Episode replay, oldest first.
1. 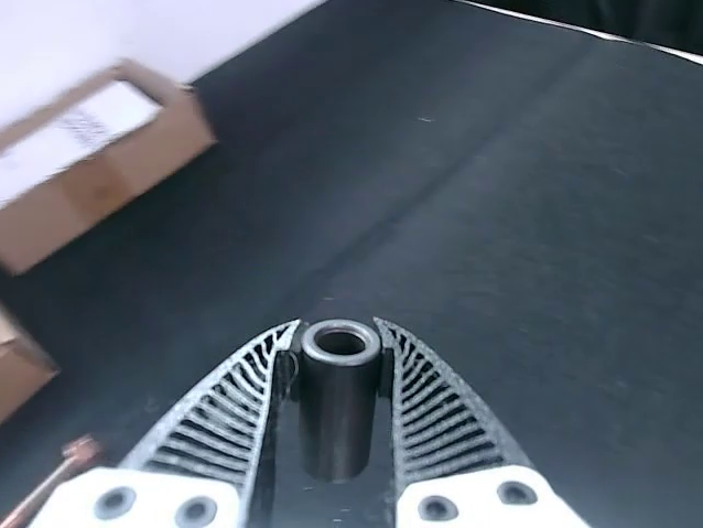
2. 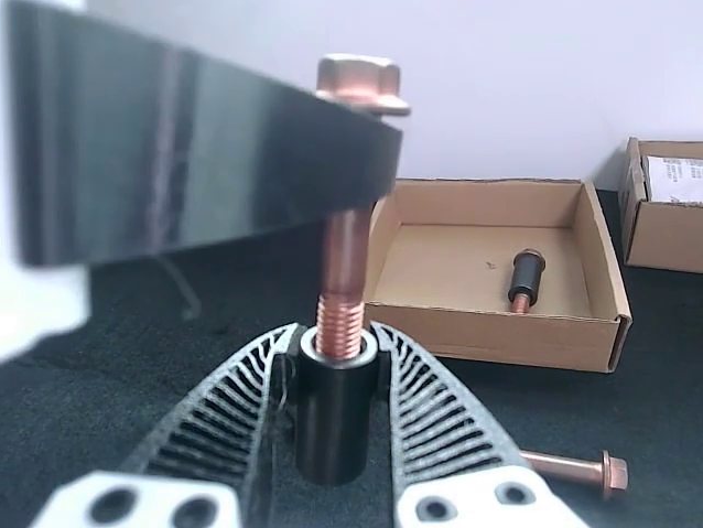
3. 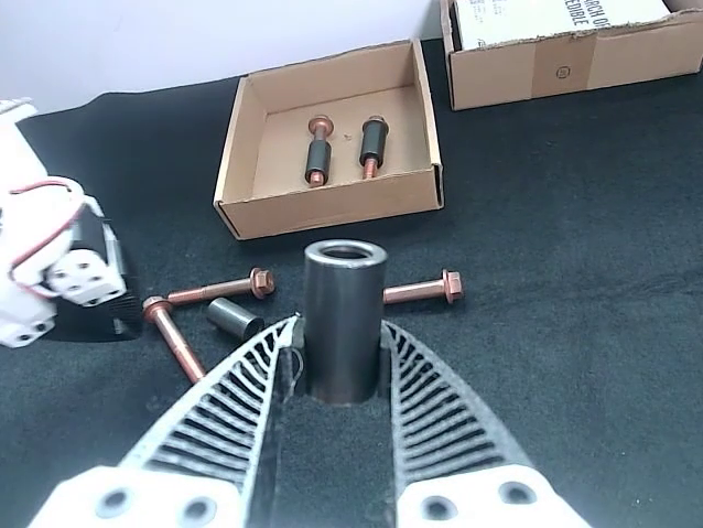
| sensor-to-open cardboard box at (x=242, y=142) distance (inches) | 15.5 |
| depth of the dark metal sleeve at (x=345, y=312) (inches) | 4.7 |
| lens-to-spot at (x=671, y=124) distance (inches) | 13.7 |
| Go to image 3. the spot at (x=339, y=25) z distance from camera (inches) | 18.3 |
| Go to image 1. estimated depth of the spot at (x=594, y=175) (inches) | 12.6 |
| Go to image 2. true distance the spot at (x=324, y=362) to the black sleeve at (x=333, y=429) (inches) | 0.7 |
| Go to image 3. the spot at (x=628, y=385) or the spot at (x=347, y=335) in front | spot at (x=347, y=335) |
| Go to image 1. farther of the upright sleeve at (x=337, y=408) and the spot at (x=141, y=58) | spot at (x=141, y=58) |
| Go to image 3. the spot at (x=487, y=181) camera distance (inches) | 14.0 |
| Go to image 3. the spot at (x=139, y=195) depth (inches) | 16.9 |
